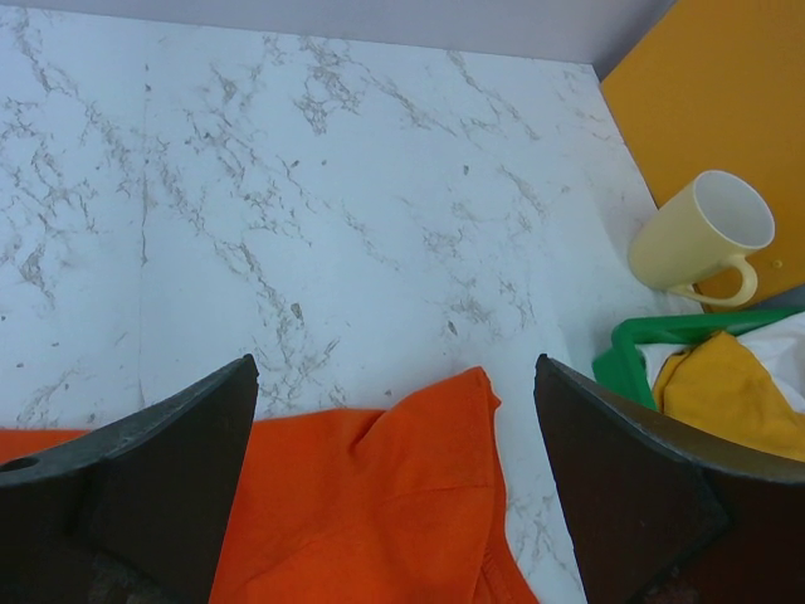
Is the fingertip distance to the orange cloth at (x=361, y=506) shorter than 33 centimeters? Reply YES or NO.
YES
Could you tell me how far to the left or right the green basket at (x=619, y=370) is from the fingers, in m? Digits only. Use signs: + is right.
0.175
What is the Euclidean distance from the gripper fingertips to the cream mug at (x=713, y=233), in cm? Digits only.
36.6
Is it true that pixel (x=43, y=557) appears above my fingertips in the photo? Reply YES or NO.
NO
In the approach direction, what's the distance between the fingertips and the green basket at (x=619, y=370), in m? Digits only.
0.127
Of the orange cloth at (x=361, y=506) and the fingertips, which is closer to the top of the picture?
the fingertips
